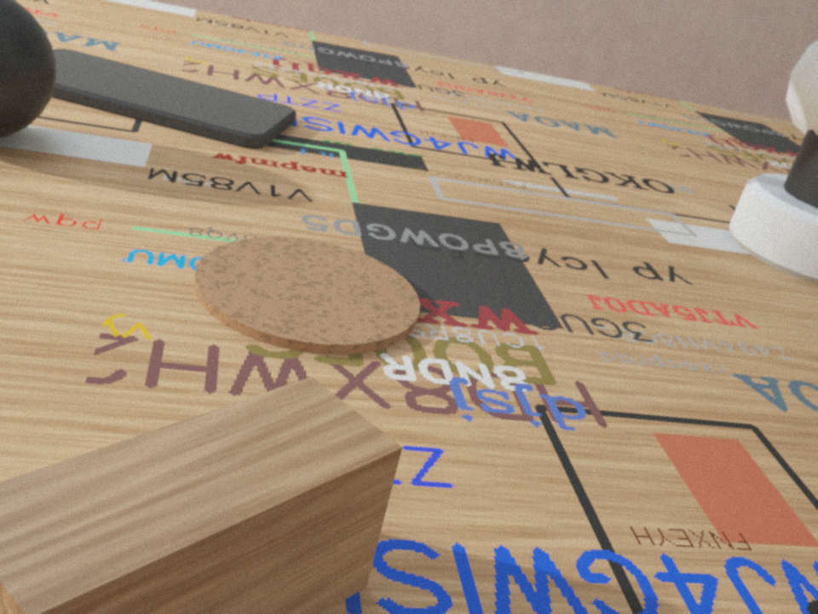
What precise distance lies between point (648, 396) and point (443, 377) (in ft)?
0.260

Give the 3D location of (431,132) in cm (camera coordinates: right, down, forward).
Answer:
(1.5, -11.5, 57.3)

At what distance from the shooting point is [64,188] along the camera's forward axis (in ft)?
1.221

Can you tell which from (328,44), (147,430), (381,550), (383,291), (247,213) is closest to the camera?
(381,550)

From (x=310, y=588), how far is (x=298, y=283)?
16.0cm

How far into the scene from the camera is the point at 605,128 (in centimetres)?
69.2

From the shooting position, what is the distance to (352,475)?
0.179 metres

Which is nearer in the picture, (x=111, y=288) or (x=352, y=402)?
(x=352, y=402)

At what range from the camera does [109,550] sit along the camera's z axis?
14.6cm

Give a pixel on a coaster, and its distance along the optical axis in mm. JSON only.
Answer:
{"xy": [306, 295], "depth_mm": 323}

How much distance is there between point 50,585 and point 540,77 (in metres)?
0.760

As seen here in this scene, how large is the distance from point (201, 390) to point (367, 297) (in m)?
0.089

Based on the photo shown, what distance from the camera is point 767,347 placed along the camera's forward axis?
1.249 feet

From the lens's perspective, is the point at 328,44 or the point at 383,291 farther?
the point at 328,44

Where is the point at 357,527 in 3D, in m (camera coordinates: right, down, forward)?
(-0.011, 0.049, 0.191)

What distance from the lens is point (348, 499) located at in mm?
182

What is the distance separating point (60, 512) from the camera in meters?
0.151

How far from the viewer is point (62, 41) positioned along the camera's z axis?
1.898 feet
